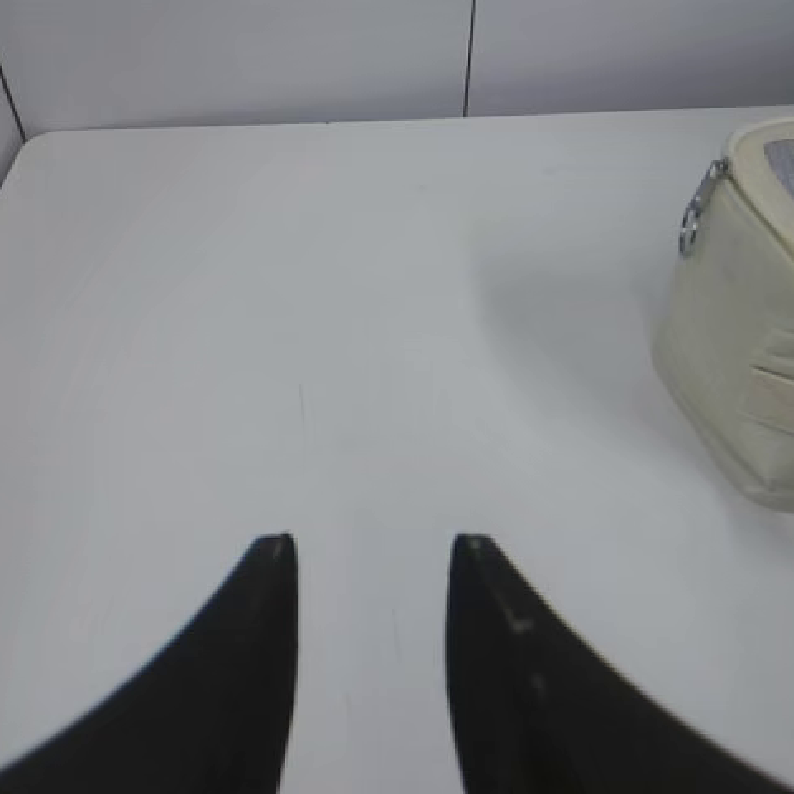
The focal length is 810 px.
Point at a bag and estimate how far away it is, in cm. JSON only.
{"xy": [783, 331], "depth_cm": 34.7}
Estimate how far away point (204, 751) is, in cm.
6.7
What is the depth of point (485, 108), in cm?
75.3
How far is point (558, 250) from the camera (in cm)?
58.1
